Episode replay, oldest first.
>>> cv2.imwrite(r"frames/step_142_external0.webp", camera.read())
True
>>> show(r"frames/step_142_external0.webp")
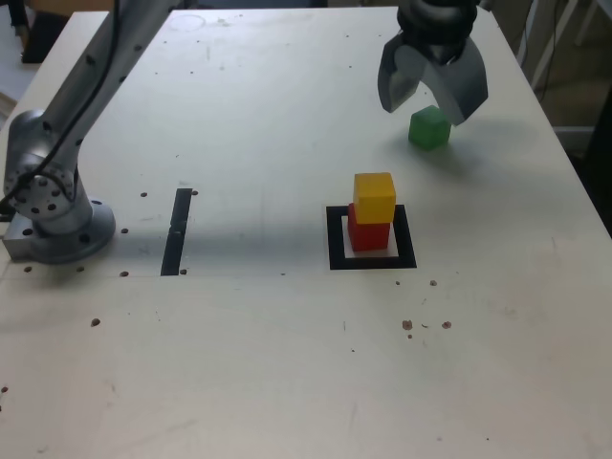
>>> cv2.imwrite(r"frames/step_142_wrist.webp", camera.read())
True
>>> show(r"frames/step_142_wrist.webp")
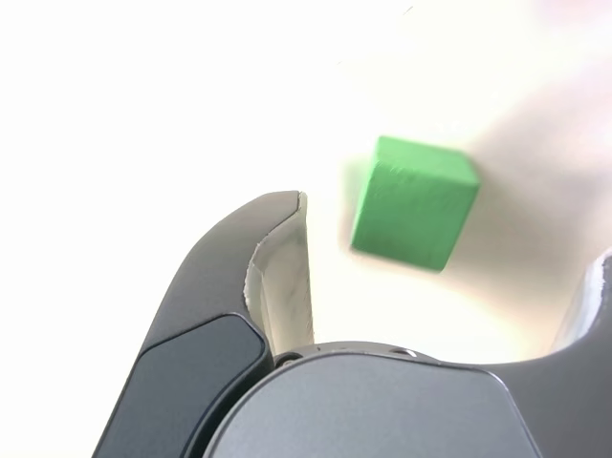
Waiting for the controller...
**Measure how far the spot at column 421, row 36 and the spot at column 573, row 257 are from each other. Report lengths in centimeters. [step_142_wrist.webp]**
approximately 12.6 cm

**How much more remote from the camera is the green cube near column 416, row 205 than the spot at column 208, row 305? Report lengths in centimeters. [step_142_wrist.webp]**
approximately 6.7 cm

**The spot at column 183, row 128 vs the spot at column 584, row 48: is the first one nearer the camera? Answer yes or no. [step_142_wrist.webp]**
no

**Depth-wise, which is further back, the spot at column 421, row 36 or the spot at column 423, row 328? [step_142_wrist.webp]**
the spot at column 423, row 328

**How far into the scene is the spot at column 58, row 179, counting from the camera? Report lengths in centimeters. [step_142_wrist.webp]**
approximately 22.3 cm

